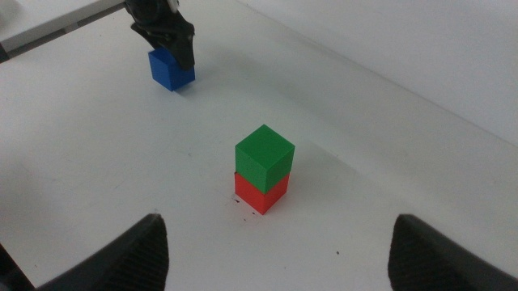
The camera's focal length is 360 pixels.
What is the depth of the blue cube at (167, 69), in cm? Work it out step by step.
True size ≈ 7.4 cm
Edge pixels: (149, 57), (187, 82)
Size in the image = √((187 − 149)² + (82 − 57)²) = 45 px
Depth = focal length × true size / size in the image = 360 × 7.4 / 45 = 59.2 cm
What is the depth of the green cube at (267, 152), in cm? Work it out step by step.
True size ≈ 6.8 cm
Edge pixels: (246, 178), (281, 136)
Size in the image = √((281 − 246)² + (178 − 136)²) = 55 px
Depth = focal length × true size / size in the image = 360 × 6.8 / 55 = 44.5 cm
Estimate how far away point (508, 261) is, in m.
0.471
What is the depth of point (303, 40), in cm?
75.5
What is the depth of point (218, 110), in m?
0.609
